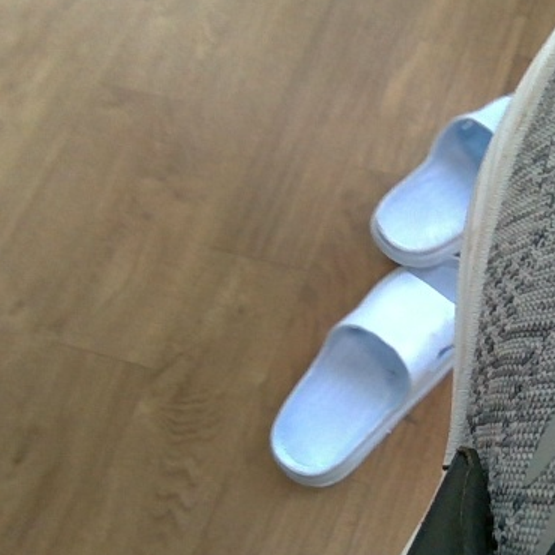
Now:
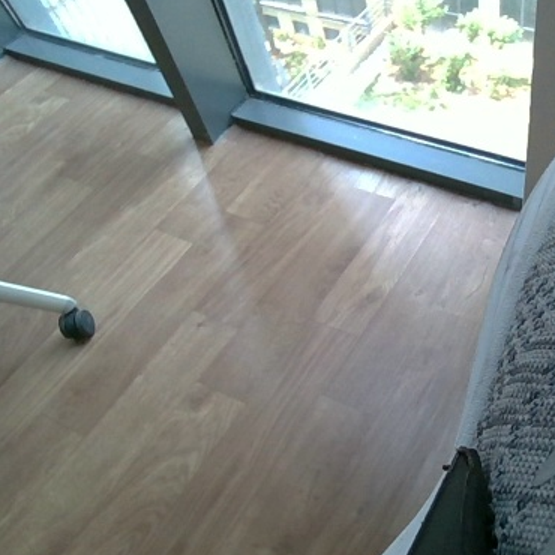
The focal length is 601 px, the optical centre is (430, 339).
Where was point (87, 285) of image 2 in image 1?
out of view
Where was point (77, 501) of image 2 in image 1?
out of view
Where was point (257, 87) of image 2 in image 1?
out of view
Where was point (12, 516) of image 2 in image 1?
out of view
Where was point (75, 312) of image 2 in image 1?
out of view
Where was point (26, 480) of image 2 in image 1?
out of view
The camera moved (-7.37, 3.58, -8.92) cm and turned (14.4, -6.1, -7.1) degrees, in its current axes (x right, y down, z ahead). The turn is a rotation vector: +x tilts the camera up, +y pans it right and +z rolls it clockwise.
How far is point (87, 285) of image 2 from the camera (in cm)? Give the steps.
In image 1: out of view, so can't triangulate
Depth ≈ 119.8 cm
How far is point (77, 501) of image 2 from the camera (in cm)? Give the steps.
In image 1: out of view, so can't triangulate
Depth ≈ 92.4 cm
